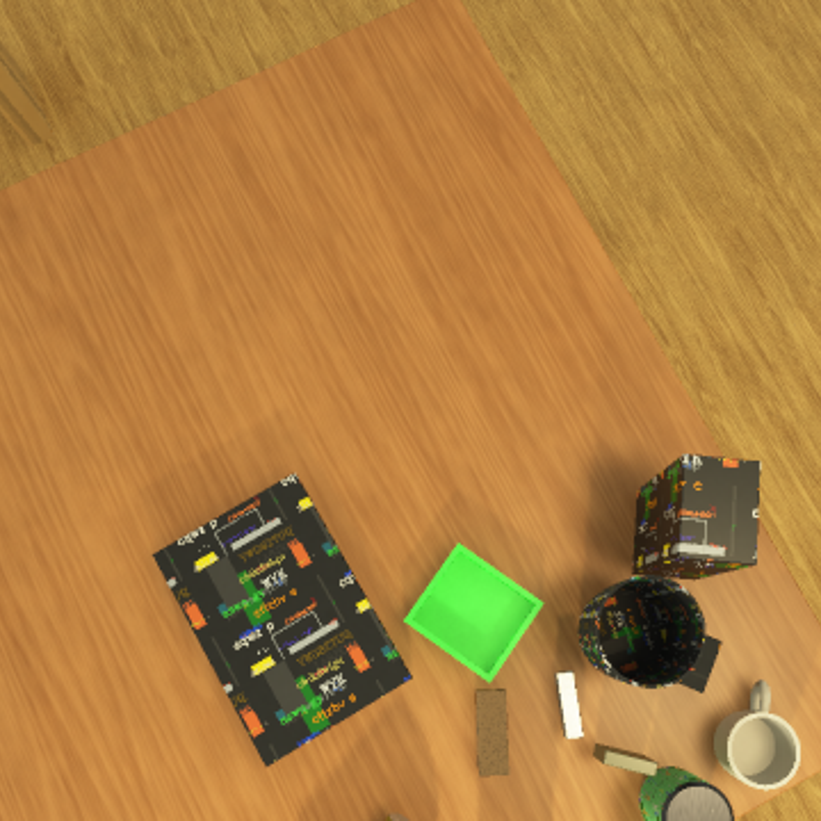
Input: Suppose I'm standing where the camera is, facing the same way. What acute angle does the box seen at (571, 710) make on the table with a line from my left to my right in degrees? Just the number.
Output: 83
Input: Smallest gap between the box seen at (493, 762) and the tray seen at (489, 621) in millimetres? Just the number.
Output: 7
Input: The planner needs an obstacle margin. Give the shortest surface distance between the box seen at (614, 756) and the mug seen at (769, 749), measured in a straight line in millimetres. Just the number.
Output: 70
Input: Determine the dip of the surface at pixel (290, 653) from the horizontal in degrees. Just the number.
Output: 0
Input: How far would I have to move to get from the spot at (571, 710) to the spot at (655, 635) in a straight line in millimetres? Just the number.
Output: 120
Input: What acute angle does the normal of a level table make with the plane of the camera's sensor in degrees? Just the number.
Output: 78
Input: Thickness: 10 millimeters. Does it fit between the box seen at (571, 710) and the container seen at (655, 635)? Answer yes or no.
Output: yes
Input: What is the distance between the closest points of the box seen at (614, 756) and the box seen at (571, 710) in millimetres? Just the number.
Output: 17
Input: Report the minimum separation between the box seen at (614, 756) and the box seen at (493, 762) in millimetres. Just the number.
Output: 86
